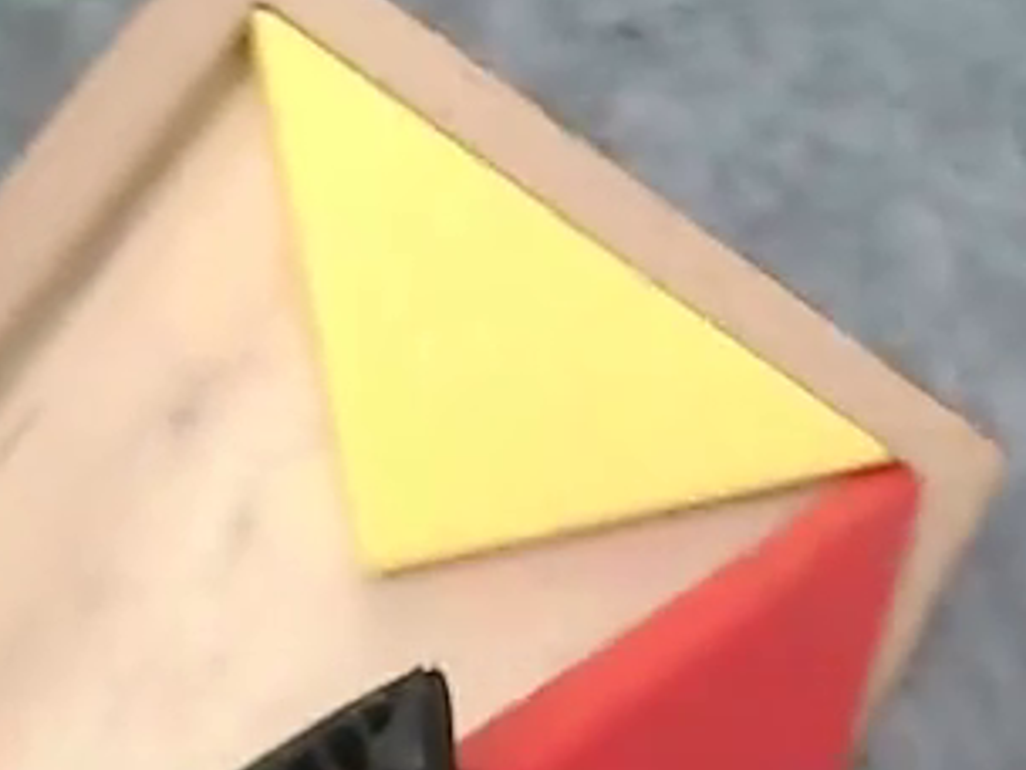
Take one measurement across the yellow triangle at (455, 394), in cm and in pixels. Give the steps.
True size ≈ 4.7 cm
Edge pixels: (354, 537), (575, 226)
Size in pixels = √((575 - 354)² + (537 - 226)²) = 382 px
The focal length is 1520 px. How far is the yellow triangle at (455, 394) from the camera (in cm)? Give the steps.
Depth = focal length × true size / size in pixels = 1520 × 4.7 / 382 = 18.7 cm
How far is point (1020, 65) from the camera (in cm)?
21.8
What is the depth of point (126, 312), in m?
0.181
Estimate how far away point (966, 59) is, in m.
0.216
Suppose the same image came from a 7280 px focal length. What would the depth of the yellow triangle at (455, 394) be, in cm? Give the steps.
Depth = focal length × true size / size in pixels = 7280 × 4.7 / 382 = 89.6 cm
